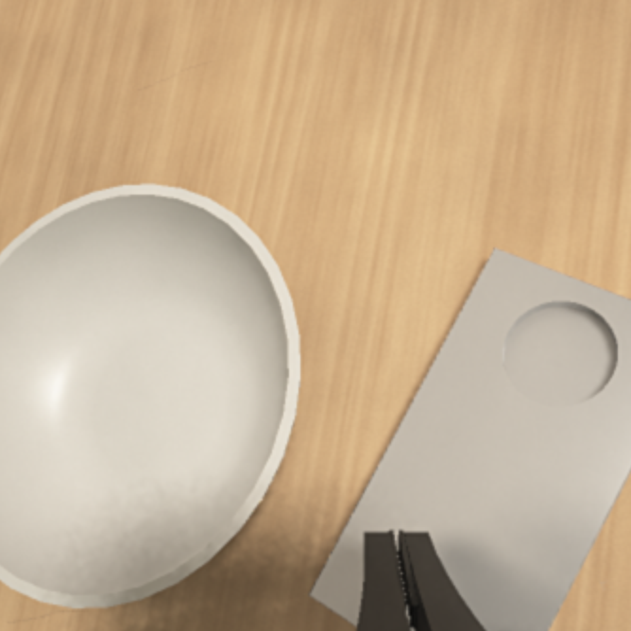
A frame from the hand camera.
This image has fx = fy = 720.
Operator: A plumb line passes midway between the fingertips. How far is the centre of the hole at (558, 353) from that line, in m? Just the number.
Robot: 0.056
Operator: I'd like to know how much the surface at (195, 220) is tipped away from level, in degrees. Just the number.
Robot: 66
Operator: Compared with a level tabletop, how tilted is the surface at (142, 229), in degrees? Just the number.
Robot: 59
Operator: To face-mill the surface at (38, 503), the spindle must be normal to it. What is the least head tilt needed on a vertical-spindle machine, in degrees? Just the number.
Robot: 49
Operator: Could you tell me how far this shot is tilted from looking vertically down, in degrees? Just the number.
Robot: 27
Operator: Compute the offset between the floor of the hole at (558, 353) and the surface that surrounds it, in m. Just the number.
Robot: 0.004
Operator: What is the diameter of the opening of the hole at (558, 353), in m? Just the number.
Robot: 0.027
